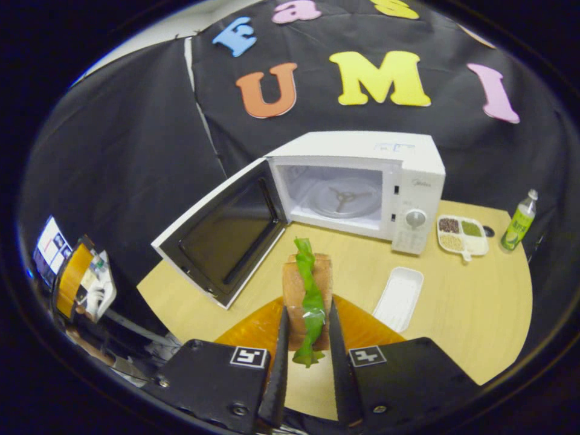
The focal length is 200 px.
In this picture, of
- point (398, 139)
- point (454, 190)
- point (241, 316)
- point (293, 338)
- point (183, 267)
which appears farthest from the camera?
point (454, 190)

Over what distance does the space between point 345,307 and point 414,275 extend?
1.014 ft

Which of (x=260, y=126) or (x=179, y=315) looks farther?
(x=260, y=126)

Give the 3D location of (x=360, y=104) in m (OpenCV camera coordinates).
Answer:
(0.252, -0.481, 0.571)

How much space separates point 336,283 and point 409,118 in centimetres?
66.8

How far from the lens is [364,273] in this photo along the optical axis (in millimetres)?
403

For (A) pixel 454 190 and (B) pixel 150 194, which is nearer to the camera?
(A) pixel 454 190

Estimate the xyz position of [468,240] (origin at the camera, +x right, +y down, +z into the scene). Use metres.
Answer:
(0.489, 0.069, 0.356)

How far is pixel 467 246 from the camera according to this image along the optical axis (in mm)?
344

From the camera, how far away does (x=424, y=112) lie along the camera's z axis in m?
0.454

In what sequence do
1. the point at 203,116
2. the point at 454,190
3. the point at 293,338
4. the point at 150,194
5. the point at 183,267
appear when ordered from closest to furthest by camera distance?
the point at 293,338, the point at 183,267, the point at 454,190, the point at 203,116, the point at 150,194

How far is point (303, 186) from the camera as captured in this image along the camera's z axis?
0.672 meters

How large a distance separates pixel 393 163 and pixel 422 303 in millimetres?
330

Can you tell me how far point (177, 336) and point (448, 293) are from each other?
65.2 centimetres

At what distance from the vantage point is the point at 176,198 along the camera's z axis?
994 millimetres

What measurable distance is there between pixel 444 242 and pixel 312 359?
0.489 meters

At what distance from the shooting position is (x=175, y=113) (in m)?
0.705

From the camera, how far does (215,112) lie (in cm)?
75.9

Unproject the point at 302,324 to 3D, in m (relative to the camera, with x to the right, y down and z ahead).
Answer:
(0.007, 0.081, 0.111)

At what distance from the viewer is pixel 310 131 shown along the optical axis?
73.8cm

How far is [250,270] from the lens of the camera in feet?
1.545

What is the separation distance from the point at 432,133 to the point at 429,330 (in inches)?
27.22

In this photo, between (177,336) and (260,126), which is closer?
(177,336)
